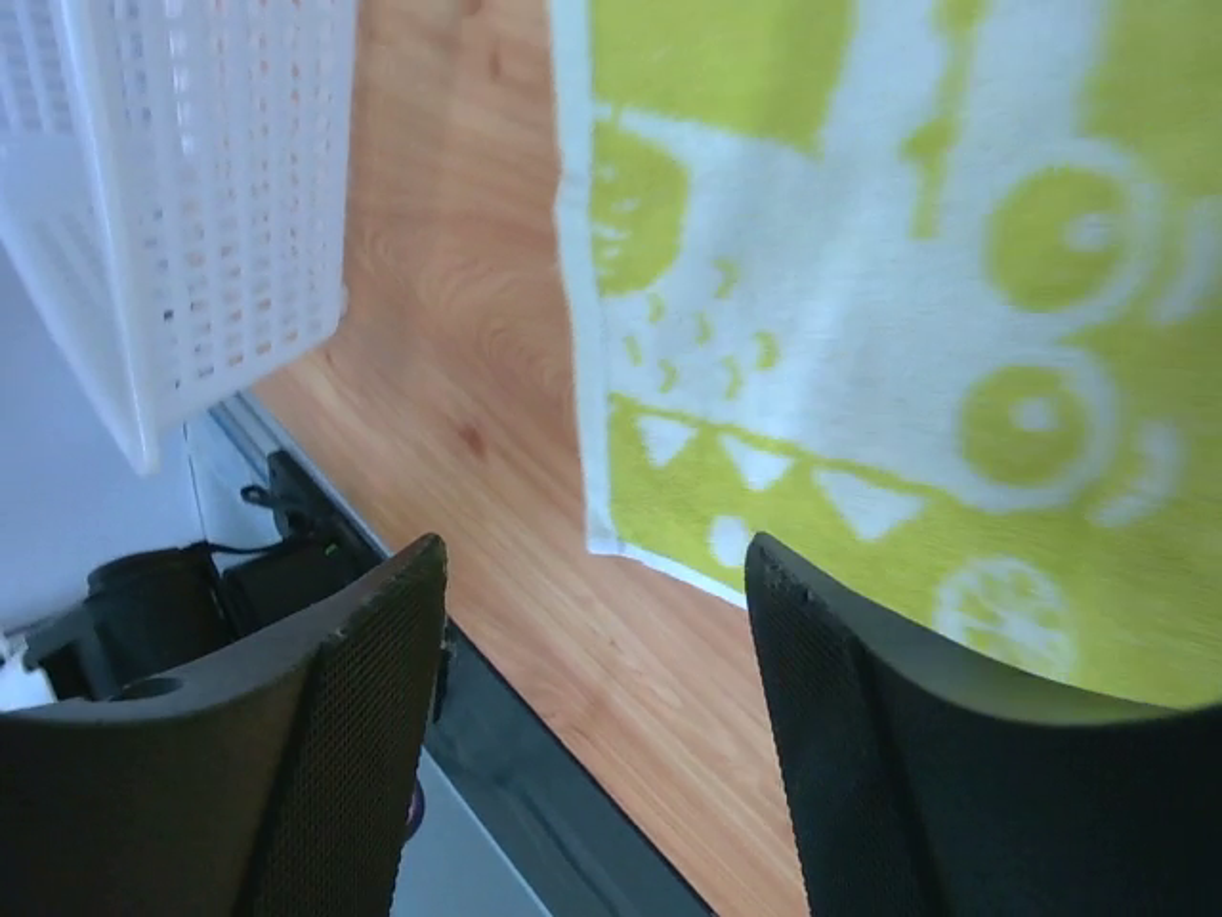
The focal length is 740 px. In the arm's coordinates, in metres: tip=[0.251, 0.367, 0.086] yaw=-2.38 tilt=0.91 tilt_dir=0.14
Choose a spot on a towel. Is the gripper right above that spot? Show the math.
Towel: pixel (892, 249)
Going straight down, the gripper lands at: (794, 461)
Gap right in the image: about 0.019 m
Gap up in the image: about 0.056 m
Image right, in the arm's axes = (cos(yaw), sin(yaw)) = (cos(-2.38), sin(-2.38)) = (-0.724, -0.690)
Image up, in the arm's axes = (-sin(yaw), cos(yaw)) = (0.690, -0.724)
Move = gap right * image right + gap up * image up = 0.019 * (-0.724, -0.690) + 0.056 * (0.690, -0.724) = (0.025, -0.054) m
Target = tip + move = (0.251, 0.367) + (0.025, -0.054) = (0.276, 0.313) m
Distance to move = sqrt(0.025^2 + (-0.054)^2) = 0.060 m
Lined up (within 0.02 m)? 0.060 >= 0.02, so no
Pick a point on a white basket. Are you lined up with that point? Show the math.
White basket: pixel (176, 128)
Going straight down, the gripper lands at: (794, 461)
Gap right in the image: about -0.181 m
Gap up in the image: about 0.084 m
Image right, in the arm's axes = (cos(yaw), sin(yaw)) = (cos(-2.38), sin(-2.38)) = (-0.724, -0.690)
Image up, in the arm's axes = (-sin(yaw), cos(yaw)) = (0.690, -0.724)
Move = gap right * image right + gap up * image up = -0.181 * (-0.724, -0.690) + 0.084 * (0.690, -0.724) = (0.189, 0.064) m
Target = tip + move = (0.251, 0.367) + (0.189, 0.064) = (0.440, 0.431) m
Distance to move = sqrt(0.189^2 + 0.064^2) = 0.200 m
Lined up (within 0.02 m)? 0.200 >= 0.02, so no
